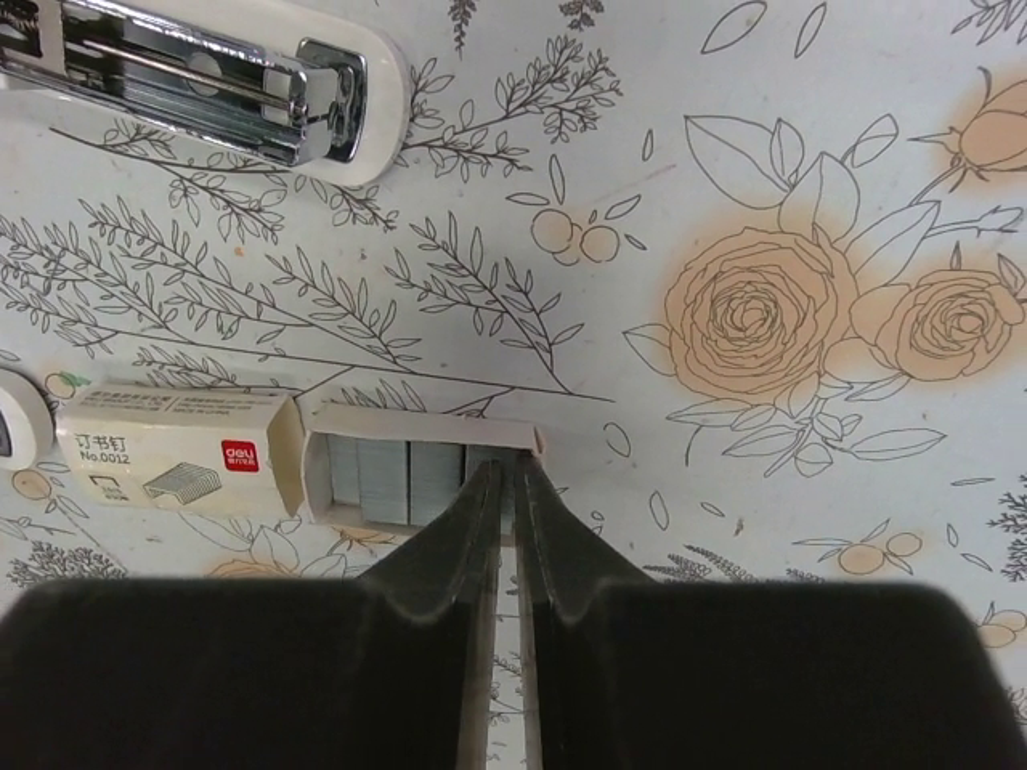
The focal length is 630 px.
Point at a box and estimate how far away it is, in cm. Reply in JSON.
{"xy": [209, 453], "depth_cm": 14.9}
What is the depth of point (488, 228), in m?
0.14
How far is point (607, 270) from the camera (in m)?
0.14
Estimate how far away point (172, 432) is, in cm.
14.7
